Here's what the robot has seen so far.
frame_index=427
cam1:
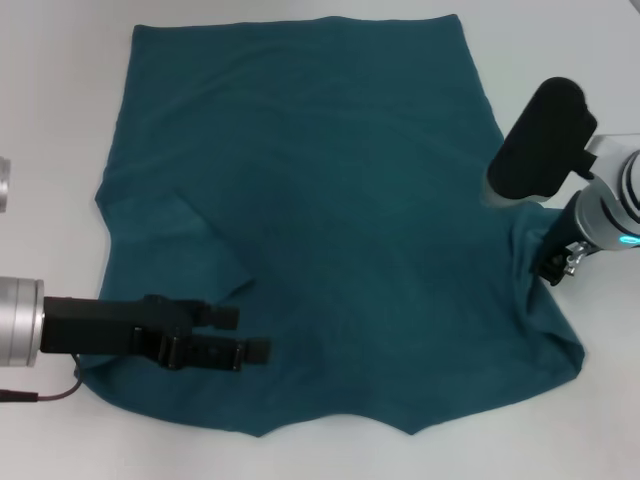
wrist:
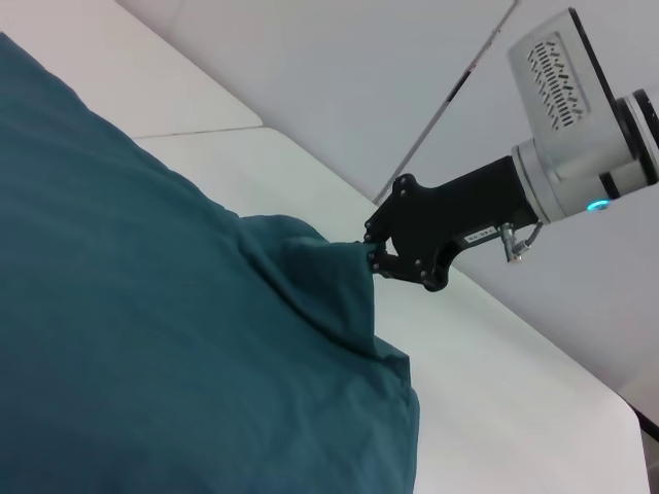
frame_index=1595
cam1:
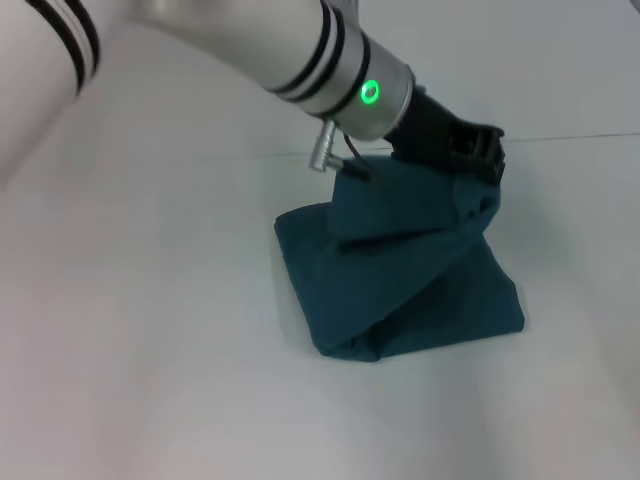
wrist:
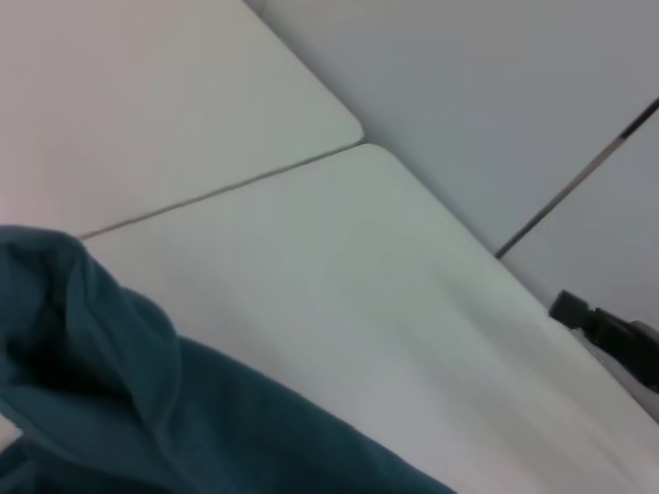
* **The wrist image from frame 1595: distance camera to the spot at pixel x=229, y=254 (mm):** 471
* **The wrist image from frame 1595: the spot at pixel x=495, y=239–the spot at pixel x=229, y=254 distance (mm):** 288
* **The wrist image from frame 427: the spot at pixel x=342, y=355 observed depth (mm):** 486
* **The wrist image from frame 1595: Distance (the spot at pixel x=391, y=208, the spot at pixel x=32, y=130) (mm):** 315
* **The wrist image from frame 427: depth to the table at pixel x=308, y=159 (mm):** 830
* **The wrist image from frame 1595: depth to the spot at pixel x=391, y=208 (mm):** 603
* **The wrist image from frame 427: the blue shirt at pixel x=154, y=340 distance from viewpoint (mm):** 387
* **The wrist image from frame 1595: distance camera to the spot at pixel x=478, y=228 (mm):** 636
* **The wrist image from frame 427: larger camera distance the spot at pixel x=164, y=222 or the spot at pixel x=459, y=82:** spot at pixel x=459, y=82
